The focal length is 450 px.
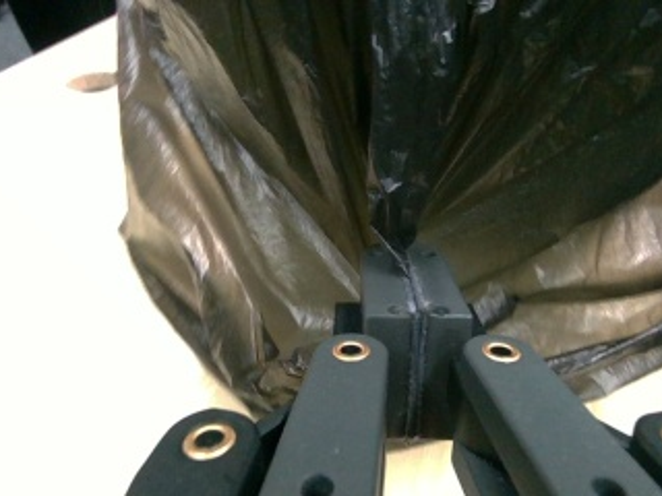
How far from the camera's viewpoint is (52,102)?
0.401 metres

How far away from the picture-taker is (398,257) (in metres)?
0.107

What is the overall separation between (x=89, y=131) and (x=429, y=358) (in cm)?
37.8

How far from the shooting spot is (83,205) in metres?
0.310

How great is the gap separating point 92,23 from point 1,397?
158.8 cm

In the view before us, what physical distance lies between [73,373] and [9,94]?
1.024 feet

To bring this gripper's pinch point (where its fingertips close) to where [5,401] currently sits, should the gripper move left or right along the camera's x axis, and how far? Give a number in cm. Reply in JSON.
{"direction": "left", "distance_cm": 16.6}

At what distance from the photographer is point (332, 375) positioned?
0.214 feet

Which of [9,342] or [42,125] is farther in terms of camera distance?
[42,125]

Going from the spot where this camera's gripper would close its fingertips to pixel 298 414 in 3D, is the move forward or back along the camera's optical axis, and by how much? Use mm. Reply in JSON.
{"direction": "back", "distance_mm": 54}

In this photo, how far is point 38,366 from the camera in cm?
22.6

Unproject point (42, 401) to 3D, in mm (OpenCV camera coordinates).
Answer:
(-133, 71, 214)

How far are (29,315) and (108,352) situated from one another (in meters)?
0.053

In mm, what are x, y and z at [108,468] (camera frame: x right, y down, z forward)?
(-94, 94, 195)

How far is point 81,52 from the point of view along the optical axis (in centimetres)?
47.3

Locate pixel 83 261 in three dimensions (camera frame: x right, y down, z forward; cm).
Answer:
(-14.6, 0.8, 27.5)

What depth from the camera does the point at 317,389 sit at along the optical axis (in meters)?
0.063

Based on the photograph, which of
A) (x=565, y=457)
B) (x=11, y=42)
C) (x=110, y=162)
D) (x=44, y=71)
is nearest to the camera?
(x=565, y=457)

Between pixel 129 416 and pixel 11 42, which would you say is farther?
pixel 11 42

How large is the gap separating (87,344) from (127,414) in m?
0.048

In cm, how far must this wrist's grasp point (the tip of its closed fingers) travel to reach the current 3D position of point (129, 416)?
16.2

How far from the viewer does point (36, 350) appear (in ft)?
0.764

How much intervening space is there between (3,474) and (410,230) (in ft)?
0.662

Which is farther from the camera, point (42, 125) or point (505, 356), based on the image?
point (42, 125)

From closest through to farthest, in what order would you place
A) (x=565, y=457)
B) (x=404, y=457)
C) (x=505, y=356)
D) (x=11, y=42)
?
(x=565, y=457), (x=505, y=356), (x=404, y=457), (x=11, y=42)

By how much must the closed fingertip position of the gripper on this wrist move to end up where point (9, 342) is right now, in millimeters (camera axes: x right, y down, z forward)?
(-179, 40, 123)

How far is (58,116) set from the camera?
0.386 m
